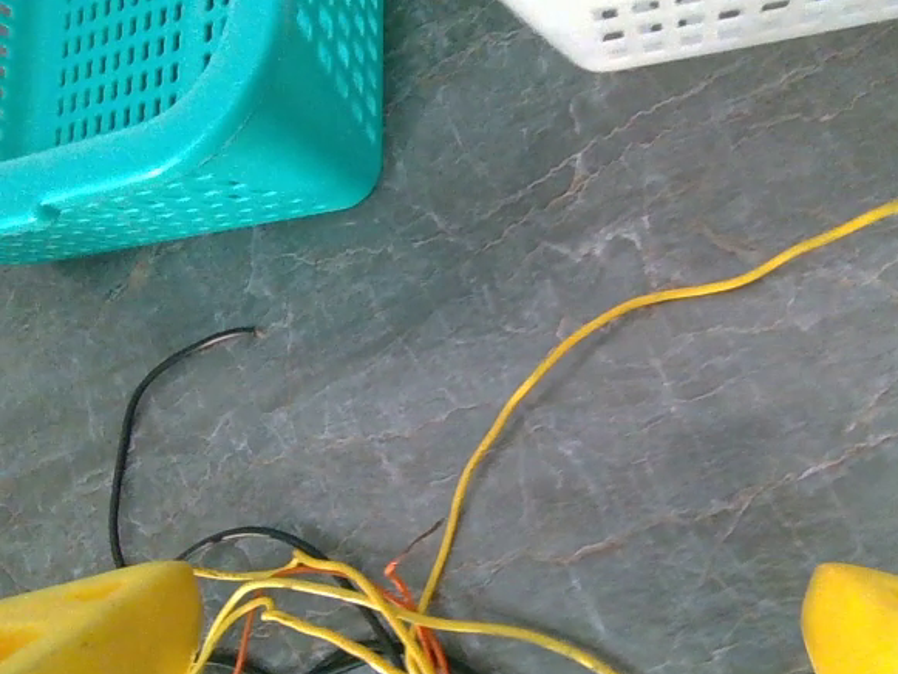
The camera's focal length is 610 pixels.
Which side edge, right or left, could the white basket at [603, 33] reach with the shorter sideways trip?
right
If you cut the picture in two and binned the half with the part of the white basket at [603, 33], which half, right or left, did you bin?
right
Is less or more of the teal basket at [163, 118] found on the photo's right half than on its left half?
less
